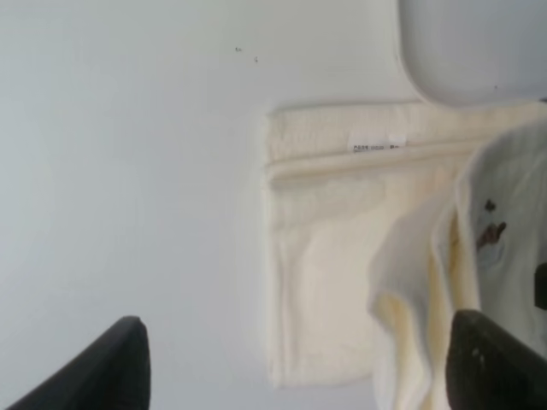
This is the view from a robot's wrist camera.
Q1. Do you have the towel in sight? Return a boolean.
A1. true

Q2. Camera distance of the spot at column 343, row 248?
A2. 25.6 centimetres

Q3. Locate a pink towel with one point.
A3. not in frame

